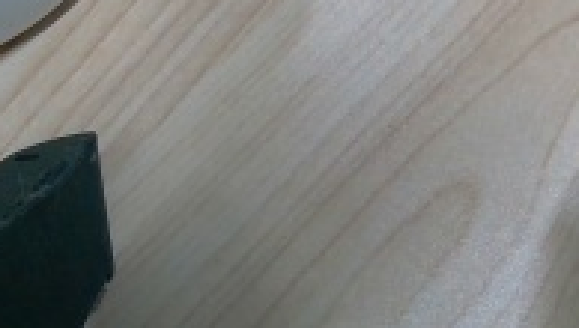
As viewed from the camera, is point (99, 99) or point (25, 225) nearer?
point (25, 225)

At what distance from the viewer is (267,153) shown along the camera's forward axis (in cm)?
11.1

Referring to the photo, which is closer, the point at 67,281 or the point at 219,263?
the point at 67,281

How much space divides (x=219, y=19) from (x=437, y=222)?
0.183 ft

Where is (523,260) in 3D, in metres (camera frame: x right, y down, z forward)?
(0.037, 0.016, 0.101)

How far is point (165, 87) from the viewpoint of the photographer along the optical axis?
11.8cm

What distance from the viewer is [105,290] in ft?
0.330

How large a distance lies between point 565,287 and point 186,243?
6.0 centimetres

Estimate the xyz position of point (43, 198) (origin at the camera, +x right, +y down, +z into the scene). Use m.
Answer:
(-0.029, 0.004, 0.078)

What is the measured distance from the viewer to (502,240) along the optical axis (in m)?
0.102

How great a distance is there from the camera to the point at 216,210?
10.7cm

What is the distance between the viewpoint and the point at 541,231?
0.103m

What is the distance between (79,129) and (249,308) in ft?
0.144

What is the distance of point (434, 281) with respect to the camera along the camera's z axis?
10.0 cm

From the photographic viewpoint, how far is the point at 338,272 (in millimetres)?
101

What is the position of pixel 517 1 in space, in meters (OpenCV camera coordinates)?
(0.044, -0.031, 0.124)

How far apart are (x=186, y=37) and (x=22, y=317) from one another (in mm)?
65

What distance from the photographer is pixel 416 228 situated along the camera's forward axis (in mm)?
104

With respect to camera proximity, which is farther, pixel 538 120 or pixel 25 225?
pixel 538 120

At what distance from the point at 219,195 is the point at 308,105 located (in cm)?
2.3
